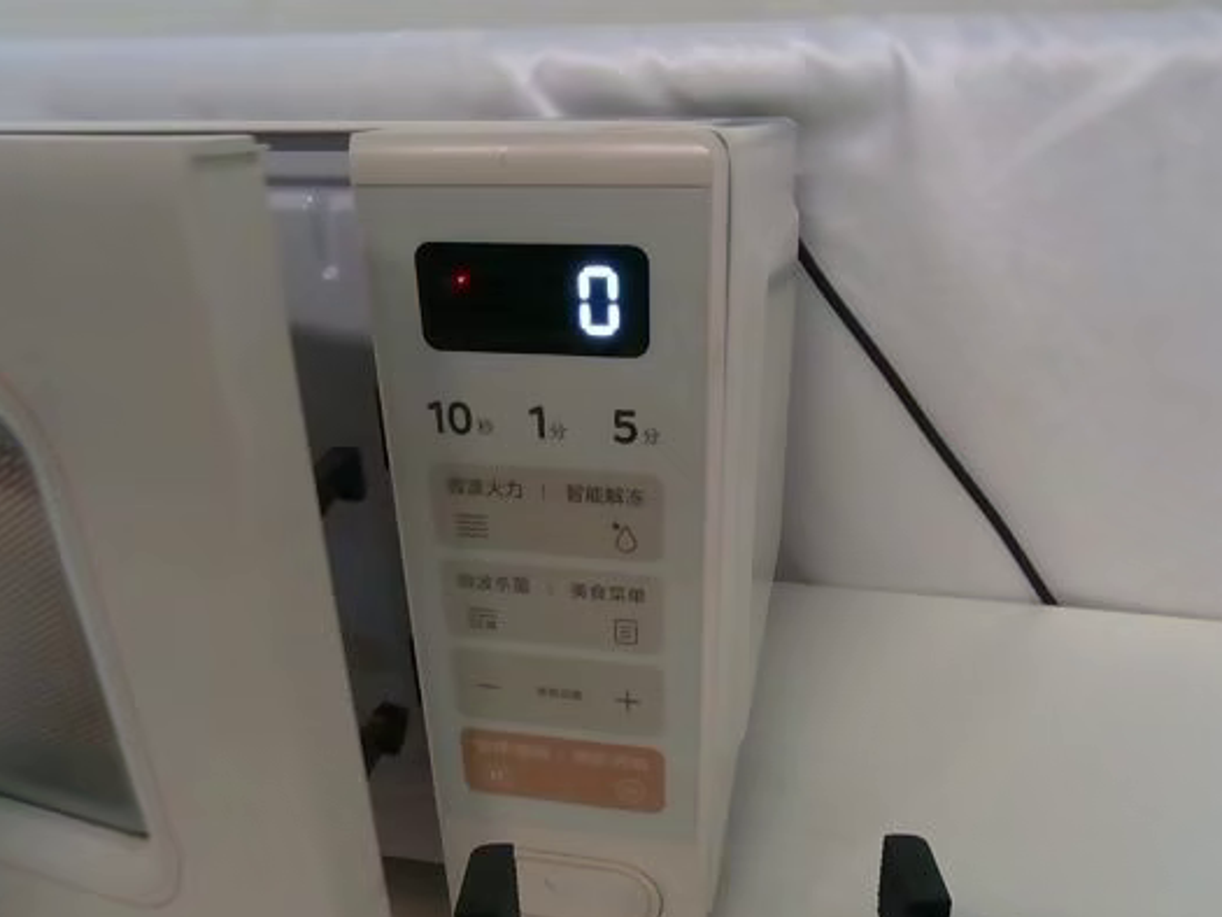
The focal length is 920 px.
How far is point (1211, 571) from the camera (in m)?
0.49
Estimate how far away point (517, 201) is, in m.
0.19
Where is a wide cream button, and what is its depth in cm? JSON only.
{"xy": [571, 894], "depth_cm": 28.0}
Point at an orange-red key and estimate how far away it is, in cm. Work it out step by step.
Pixel: (564, 771)
Edge pixels: (464, 758), (665, 782)
Span in pixels = √((665 - 464)² + (782 - 758)²) = 202 px
Actual span ≈ 5.8 cm
Distance from the camera = focal length · actual span / span in pixels = 920 · 5.8 / 202 = 26.4 cm
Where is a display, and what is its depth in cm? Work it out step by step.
Pixel: (529, 299)
Edge pixels: (419, 296), (649, 302)
Span in pixels = √((649 - 419)² + (302 - 296)²) = 230 px
Actual span ≈ 5.2 cm
Distance from the camera = focal length · actual span / span in pixels = 920 · 5.2 / 230 = 20.8 cm
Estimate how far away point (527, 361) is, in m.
0.21
